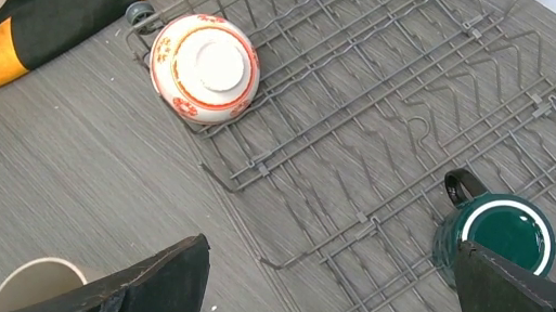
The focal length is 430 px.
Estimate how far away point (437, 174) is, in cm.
45.1
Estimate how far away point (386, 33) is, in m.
0.502
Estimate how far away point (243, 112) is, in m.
0.477
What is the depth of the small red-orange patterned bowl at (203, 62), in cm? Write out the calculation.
Actual size ≈ 10.2 cm
Edges: (169, 105), (241, 33)
Apparent size = √((241 - 169)² + (105 - 33)²) = 102 px
Distance from the camera = focal length · actual size / apparent size = 430 · 10.2 / 102 = 43.0 cm
